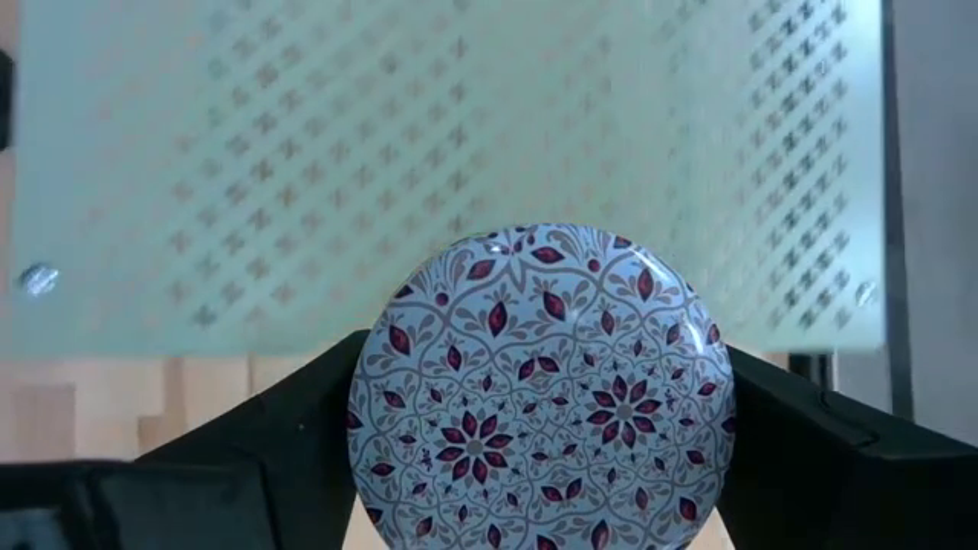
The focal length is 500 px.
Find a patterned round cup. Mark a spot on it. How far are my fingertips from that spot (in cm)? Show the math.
Where the fingertips would meet: at (534, 358), depth ≈ 10.9 cm
Patterned round cup: at (538, 387), depth ≈ 7.6 cm
Ahead = object depth - fingertip depth = 7.6 - 10.9 = -3.3 cm
Right of the fingertips ≈ -0.3 cm
Down from the fingertips ≈ -0.1 cm
Distance = sqrt(ahead^2 + right^2 + down^2) = sqrt((-3.3)^2 + (-0.3)^2 + (-0.1)^2) = 3.3 cm
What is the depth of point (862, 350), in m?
0.208
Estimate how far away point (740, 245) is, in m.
0.197
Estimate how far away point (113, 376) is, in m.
0.272
